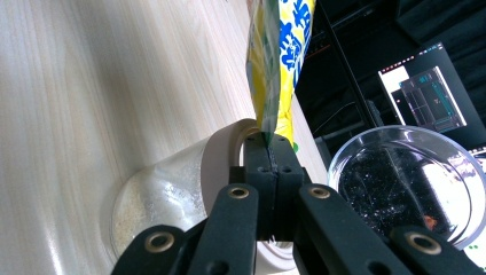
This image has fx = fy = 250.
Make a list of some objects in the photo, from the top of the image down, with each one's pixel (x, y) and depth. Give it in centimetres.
1. computer monitor: [424, 88]; 156.7 cm
2. clear round container: [392, 177]; 16.3 cm
3. clear round container: [180, 190]; 12.6 cm

